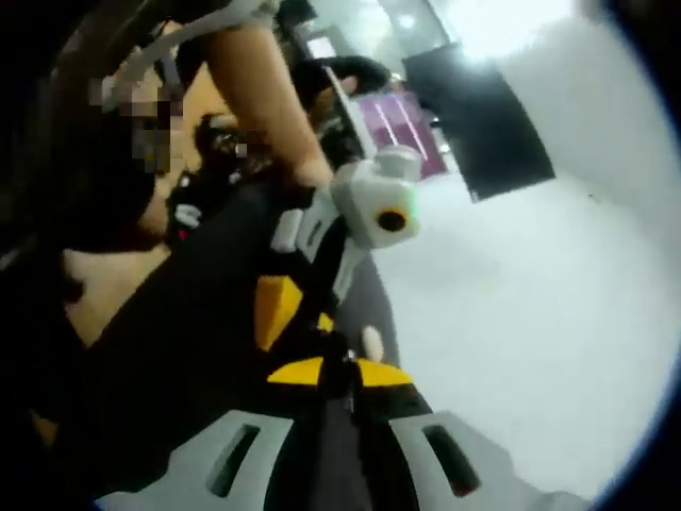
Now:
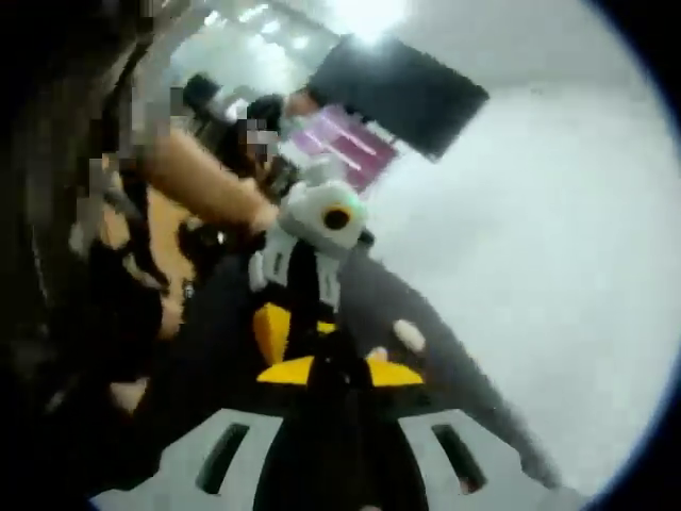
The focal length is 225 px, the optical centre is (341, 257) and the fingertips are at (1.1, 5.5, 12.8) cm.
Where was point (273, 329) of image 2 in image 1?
[282, 304]
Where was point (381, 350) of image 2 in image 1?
[351, 354]
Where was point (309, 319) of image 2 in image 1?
[314, 306]
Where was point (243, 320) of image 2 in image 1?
[248, 275]
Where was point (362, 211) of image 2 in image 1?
[417, 226]
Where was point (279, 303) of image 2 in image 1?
[296, 278]
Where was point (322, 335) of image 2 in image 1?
[325, 334]
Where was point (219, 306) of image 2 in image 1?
[224, 242]
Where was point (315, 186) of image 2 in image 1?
[385, 176]
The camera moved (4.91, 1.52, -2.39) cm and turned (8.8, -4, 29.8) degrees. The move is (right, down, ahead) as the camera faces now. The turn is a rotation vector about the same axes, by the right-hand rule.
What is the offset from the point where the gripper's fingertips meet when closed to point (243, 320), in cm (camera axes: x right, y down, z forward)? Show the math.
Same point in image 1: (248, 275)
Lens distortion: too large to triangulate
Depth by eye ≈ 16.5 cm
Right of the camera ≈ -7.9 cm
Down from the camera ≈ 5.2 cm
From the fingertips = (right, down, depth) − fingertips = (-7.9, 5.2, 16.5) − (1.1, 5.5, 12.8) = (-9.0, -0.3, 3.7) cm
Between the fingers? no
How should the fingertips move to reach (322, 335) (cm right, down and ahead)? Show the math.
Same point in image 1: (325, 334)
Lens distortion: small
Without the rotation = (325, 334) rotated by (-8.8, 4, -29.8) degrees = (392, 367)
Shift in x = 392 − 322 = 70 px
Pixels from centre = 392 − 341 = 51 px
Depth = (focal length × move right − pixels from centre × move ahead) ÷ shift = (225 × 4.91 − 51 × (-2.39)) ÷ 70 = (1104.75 − (-121.89)) ÷ 70 = 1226.64 ÷ 70 = 17.5 cm
Right of the camera ≈ -1.5 cm
Down from the camera ≈ 6.4 cm
From the fingertips = (right, down, depth) − fingertips = (-1.5, 6.4, 17.5) − (1.1, 5.5, 12.8) = (-2.6, 0.9, 4.7) cm
Between the fingers? no
